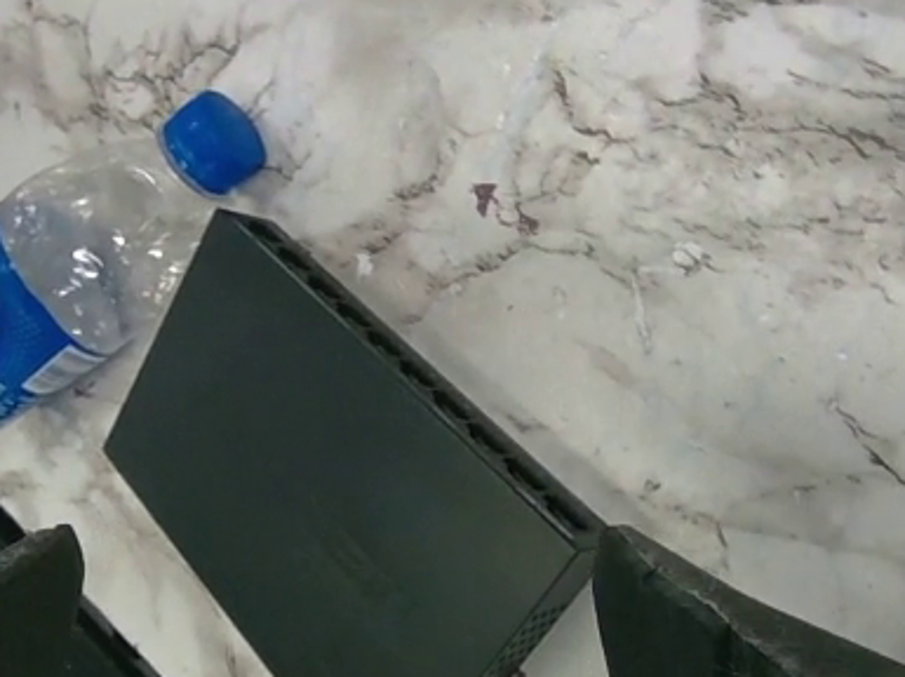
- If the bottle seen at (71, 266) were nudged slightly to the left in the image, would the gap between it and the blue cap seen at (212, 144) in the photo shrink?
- no
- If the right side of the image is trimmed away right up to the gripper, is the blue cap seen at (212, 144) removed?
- no
